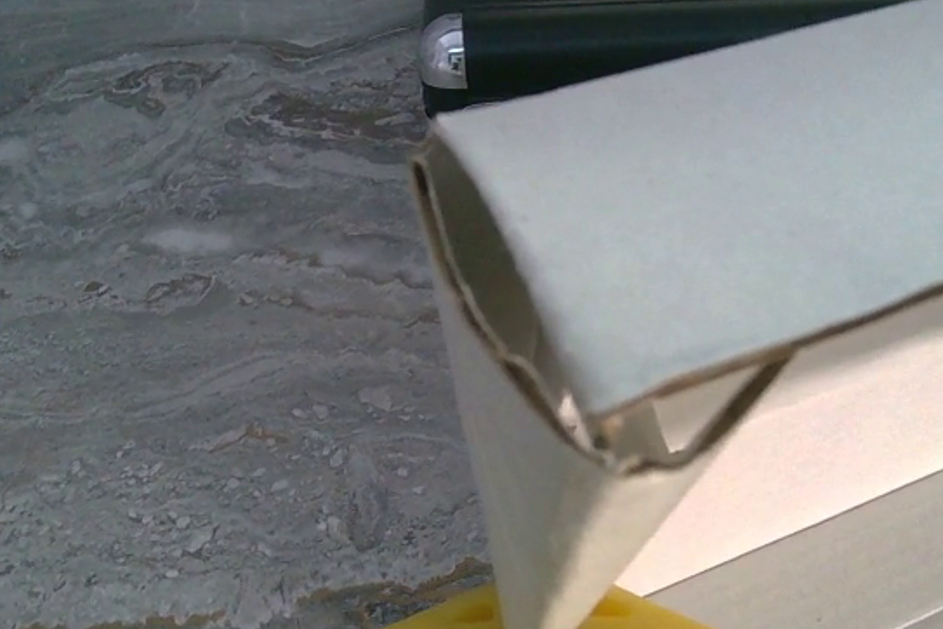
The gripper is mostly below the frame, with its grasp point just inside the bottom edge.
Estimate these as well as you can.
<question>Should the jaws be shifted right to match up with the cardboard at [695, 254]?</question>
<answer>Yes</answer>
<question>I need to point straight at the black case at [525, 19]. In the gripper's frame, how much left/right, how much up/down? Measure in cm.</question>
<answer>0.3 cm left; 7.6 cm up</answer>
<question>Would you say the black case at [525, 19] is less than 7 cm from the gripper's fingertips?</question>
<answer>No</answer>
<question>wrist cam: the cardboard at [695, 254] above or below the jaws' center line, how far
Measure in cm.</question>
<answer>5.8 cm up</answer>
